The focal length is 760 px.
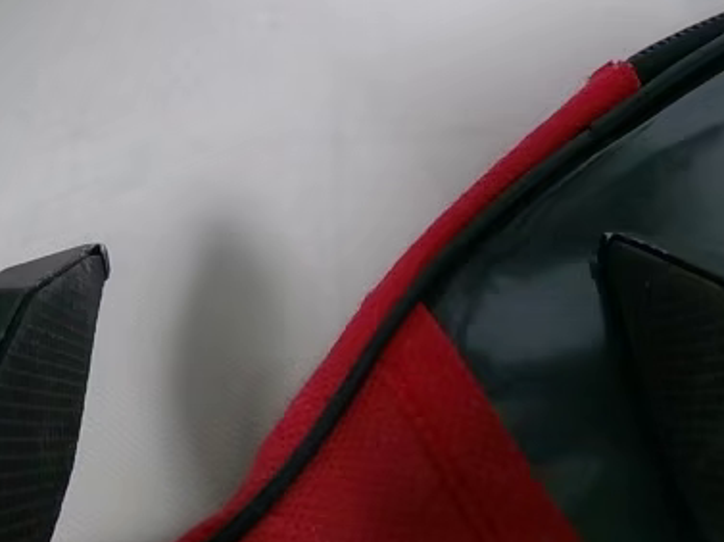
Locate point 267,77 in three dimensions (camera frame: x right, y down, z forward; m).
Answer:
(-0.018, -0.036, 0.139)

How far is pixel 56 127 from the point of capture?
0.141 m

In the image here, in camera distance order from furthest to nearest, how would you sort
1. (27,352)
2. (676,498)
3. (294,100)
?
(294,100)
(676,498)
(27,352)

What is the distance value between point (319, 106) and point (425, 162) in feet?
0.073

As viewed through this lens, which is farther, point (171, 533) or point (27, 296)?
point (171, 533)

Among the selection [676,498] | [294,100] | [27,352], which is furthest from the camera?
[294,100]

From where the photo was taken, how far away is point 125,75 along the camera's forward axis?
14.4 cm

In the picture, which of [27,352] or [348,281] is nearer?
[27,352]

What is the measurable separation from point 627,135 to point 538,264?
0.026 meters

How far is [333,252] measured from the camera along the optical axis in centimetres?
12.4

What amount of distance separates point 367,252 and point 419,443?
0.113 ft

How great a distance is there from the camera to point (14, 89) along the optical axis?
0.146 meters

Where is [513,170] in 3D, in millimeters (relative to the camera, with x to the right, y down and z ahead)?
(22, -15, 112)

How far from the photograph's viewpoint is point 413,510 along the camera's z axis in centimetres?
9.8

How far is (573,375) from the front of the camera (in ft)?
0.332

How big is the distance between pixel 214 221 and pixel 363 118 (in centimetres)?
3.2

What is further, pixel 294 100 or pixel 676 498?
pixel 294 100

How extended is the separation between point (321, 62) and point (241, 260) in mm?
41

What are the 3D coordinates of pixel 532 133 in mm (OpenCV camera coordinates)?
(26, -21, 118)

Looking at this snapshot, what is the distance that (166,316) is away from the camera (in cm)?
12.3

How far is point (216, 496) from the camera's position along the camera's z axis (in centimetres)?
11.0

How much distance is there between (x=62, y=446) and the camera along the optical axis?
0.266 feet
